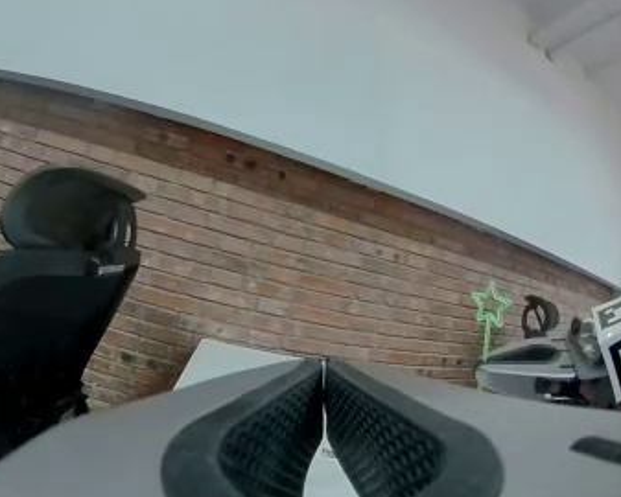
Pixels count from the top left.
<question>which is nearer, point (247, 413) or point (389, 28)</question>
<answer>point (247, 413)</answer>
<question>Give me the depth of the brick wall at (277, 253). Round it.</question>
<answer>roughly 0.98 meters</answer>
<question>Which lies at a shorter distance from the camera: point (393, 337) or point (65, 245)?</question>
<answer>point (65, 245)</answer>
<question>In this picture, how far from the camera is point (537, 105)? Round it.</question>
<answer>roughly 1.20 meters</answer>
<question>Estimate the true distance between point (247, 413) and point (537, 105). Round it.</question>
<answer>roughly 1.94 meters</answer>
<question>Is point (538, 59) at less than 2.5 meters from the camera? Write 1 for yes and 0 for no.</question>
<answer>1</answer>
